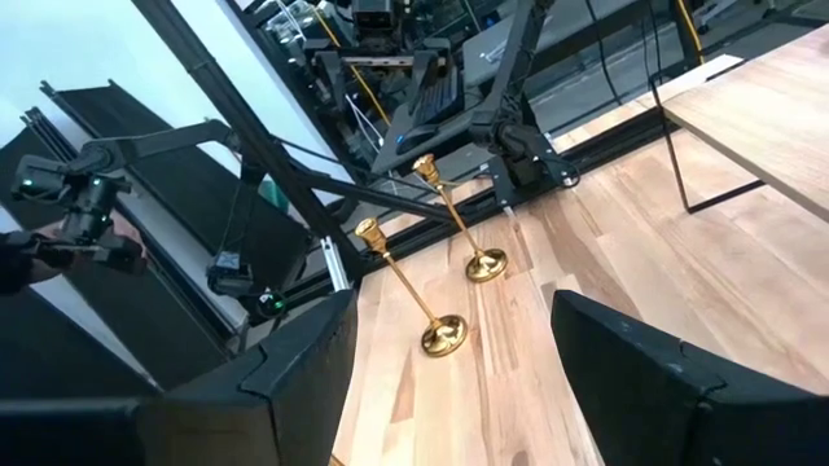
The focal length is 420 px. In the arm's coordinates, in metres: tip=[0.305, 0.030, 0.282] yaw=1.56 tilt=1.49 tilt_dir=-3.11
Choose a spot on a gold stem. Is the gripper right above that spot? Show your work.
Gold stem: at (386, 254)
Going straight down, the gripper lands: below the picture
Offset right in the picture: about -0.134 m
Offset up in the picture: about 0.342 m
Picture right, in the arm's axes = (cos(yaw), sin(yaw)) = (cos(1.56), sin(1.56)) = (0.011, 1.000)
Picture up, in the arm's axes = (-sin(yaw), cos(yaw)) = (-1.000, 0.011)
Move = offset right * picture right + offset up * picture up = -0.134 * (0.011, 1.000) + 0.342 * (-1.000, 0.011) = (-0.343, -0.130) m
New position = tip + move = (0.305, 0.030) + (-0.343, -0.130) = (-0.038, -0.100) m
Distance to move = sqrt((-0.343)^2 + (-0.130)^2) = 0.367 m
Lined up (within 0.02 m)? 0.367 >= 0.02, so no
